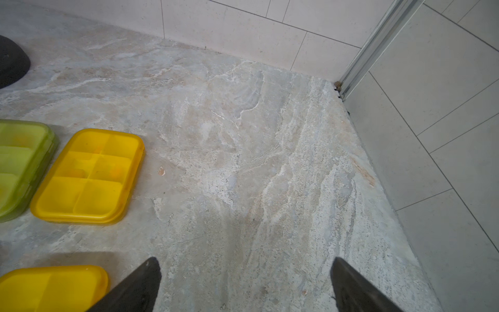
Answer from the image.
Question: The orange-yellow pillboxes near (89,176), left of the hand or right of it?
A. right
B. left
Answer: B.

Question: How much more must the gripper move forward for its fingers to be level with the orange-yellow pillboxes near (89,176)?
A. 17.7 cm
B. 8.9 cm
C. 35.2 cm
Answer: B.

